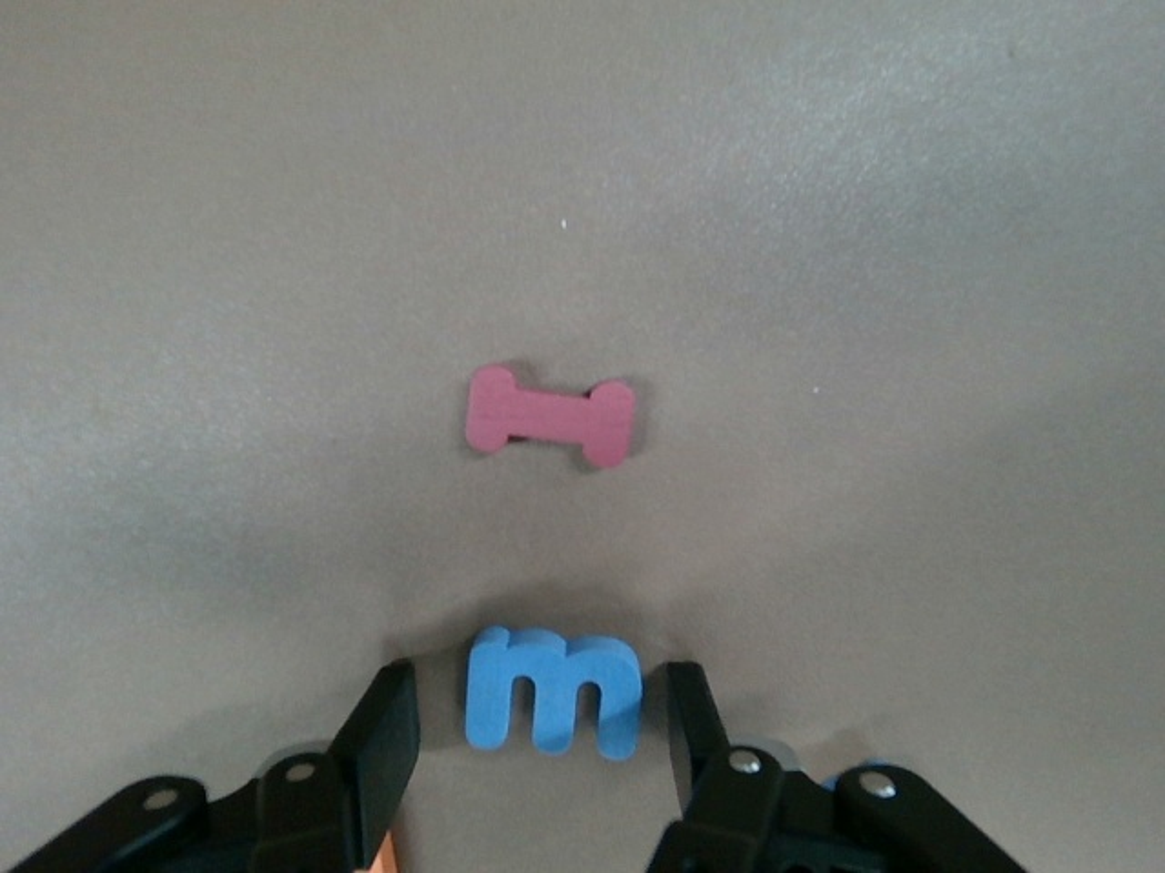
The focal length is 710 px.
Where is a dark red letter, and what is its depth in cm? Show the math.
Position in the image: (548, 415)
Edge pixels: (469, 406), (630, 426)
Apparent span = √((630 - 469)² + (426 - 406)²) = 162 px
Actual span ≈ 3.2 cm
Depth = focal length · actual span / apparent span = 710 · 3.2 / 162 = 14.0 cm
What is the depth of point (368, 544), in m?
0.150
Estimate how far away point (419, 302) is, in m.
0.144
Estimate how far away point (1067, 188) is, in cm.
14.0
